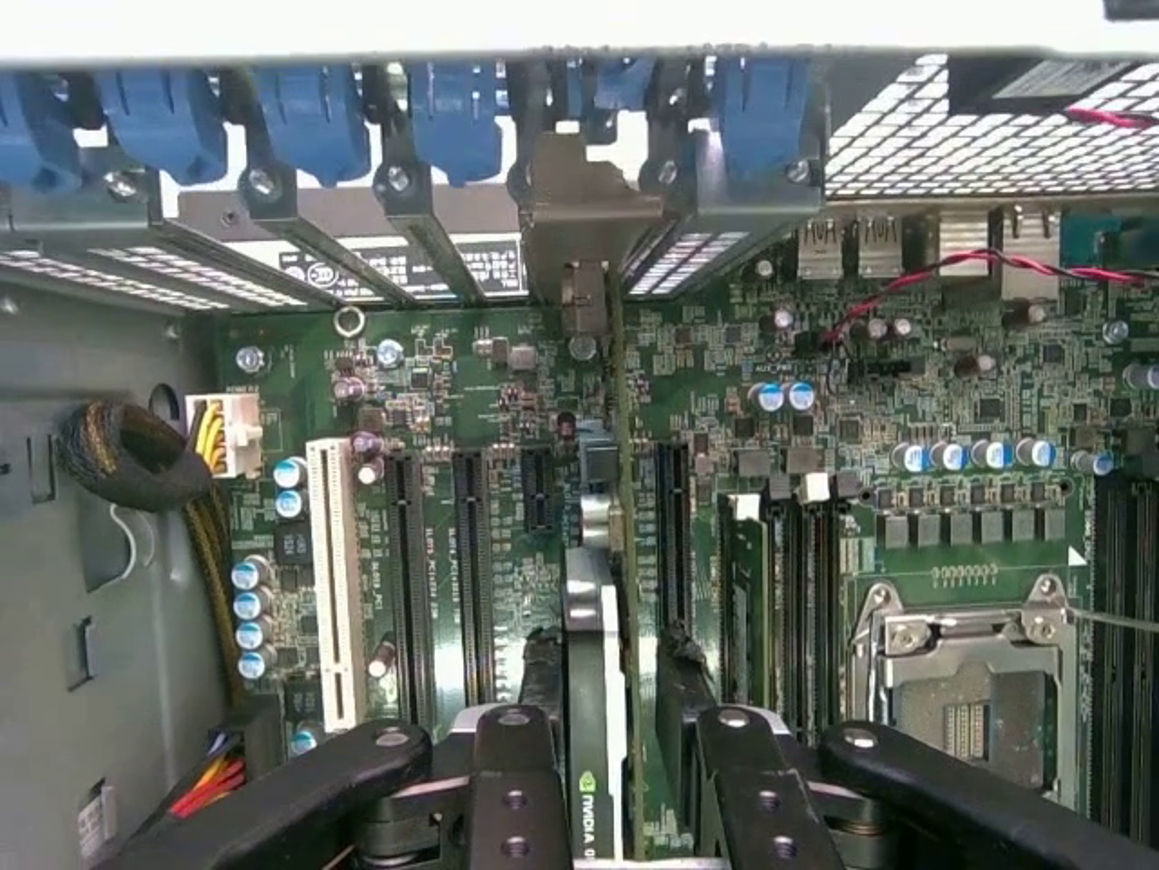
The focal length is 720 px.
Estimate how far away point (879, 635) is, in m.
0.226
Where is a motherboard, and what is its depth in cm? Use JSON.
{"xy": [904, 361], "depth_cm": 21.5}
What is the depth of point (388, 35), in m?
0.067
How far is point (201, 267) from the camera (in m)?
0.141
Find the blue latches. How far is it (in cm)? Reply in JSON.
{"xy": [446, 116], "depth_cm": 9.4}
